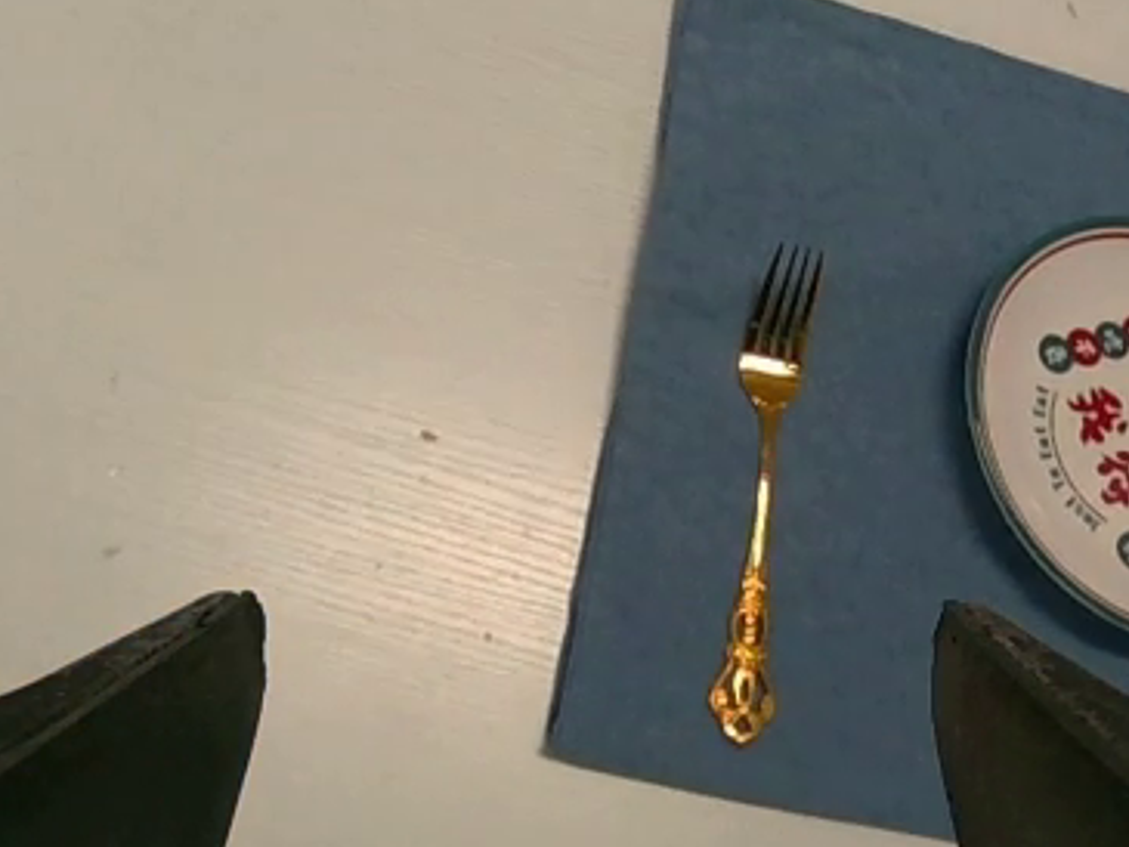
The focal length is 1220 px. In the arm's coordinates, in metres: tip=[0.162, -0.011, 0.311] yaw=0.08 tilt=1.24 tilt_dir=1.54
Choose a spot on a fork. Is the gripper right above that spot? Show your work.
Fork: at (777, 323)
Going straight down, the gripper lands at: (365, 806)
Offset right in the image ≈ 0.156 m
Offset up in the image ≈ 0.202 m
Image right, in the arm's axes = (cos(yaw), sin(yaw)) = (cos(0.08), sin(0.08)) = (0.997, 0.080)
Image up, in the arm's axes = (-sin(yaw), cos(yaw)) = (-0.080, 0.997)
Move = offset right · image right + offset up · image up = 0.156 · (0.997, 0.080) + 0.202 · (-0.080, 0.997) = (0.139, 0.214) m
New position = tip + move = (0.162, -0.011) + (0.139, 0.214) = (0.301, 0.203) m
Length of the move = √(0.139² + 0.214²) = 0.255 m
Lined up (within 0.02 m)? 0.255 ≥ 0.02, so no
